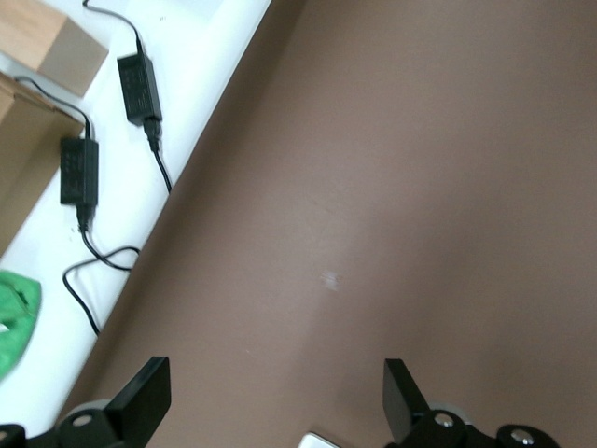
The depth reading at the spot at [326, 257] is 52.8 centimeters.
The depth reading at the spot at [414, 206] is 52.0 centimeters.
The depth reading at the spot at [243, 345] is 53.0 centimeters.
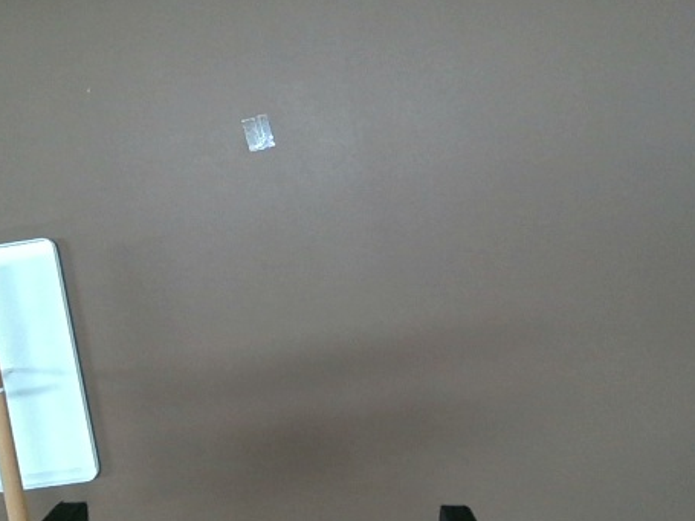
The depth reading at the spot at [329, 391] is 56.3 centimeters.
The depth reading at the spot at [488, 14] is 55.2 centimeters.
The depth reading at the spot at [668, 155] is 56.9 centimeters.
